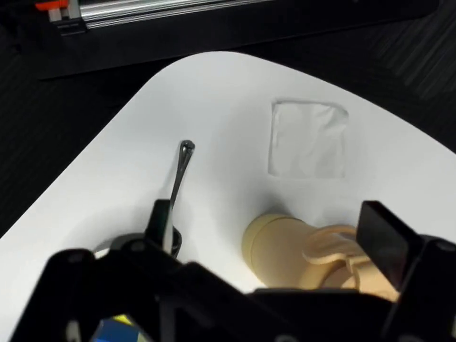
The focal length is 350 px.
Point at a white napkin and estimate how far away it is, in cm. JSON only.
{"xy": [308, 139], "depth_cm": 50.1}
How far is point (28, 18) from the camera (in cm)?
44.6
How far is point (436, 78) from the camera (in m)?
1.355
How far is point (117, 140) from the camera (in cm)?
48.0
